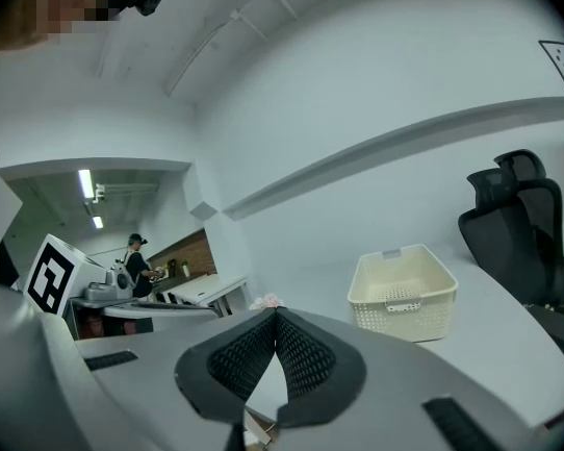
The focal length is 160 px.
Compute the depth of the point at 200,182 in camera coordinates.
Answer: Around 1.54 m.
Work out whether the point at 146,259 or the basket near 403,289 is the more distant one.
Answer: The point at 146,259.
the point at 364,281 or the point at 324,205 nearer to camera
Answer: The point at 364,281.
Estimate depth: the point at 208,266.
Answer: Around 2.22 m.
